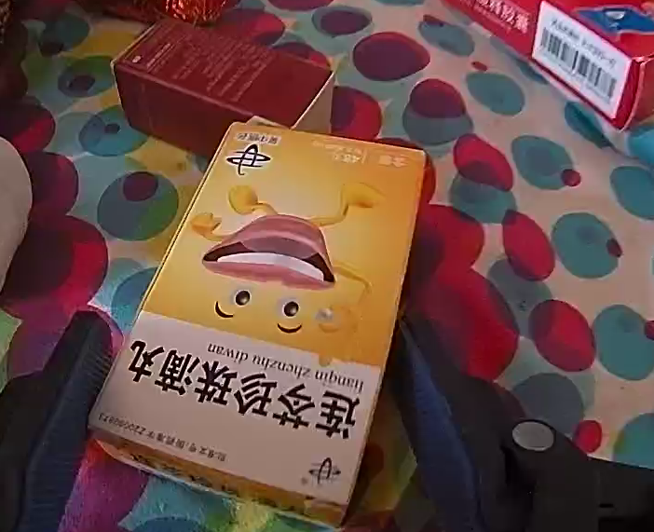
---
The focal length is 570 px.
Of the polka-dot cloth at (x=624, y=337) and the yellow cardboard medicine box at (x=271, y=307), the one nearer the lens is the yellow cardboard medicine box.
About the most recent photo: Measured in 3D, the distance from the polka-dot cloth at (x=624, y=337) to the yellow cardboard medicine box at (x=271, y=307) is 4.1 inches.
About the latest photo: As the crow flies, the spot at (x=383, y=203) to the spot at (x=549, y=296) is 2.5 inches.
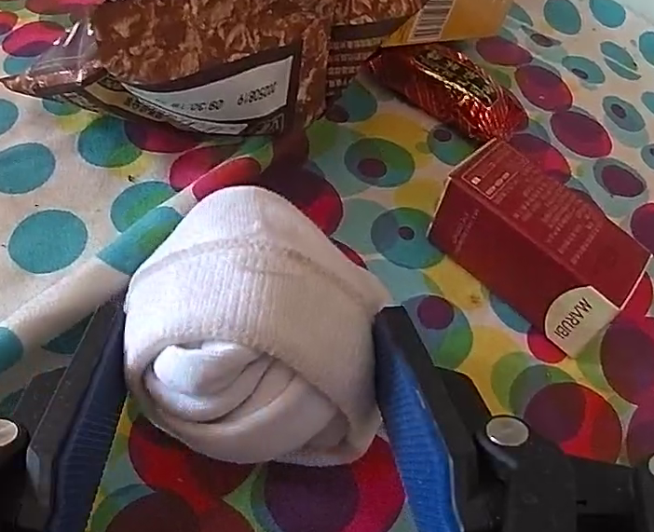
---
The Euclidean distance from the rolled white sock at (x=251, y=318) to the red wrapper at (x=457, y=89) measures 5.5 inches.
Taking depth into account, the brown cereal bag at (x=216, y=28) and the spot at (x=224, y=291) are 2.3 inches apart.
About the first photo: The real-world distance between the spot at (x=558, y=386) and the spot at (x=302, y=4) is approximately 6.9 inches.
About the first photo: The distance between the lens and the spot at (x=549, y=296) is 6.1 inches.
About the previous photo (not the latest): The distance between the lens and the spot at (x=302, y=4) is 8.7 inches.
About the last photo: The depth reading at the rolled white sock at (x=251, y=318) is 3.8 inches.
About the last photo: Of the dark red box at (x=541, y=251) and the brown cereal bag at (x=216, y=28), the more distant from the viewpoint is the dark red box.
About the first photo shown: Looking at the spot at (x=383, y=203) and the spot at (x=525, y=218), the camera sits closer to the spot at (x=383, y=203).
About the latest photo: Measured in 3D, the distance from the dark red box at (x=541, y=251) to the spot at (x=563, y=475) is 3.3 inches.
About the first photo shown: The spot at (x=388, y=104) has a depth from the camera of 7.3 inches.
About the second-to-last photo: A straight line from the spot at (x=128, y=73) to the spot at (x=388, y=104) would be 3.3 inches long.
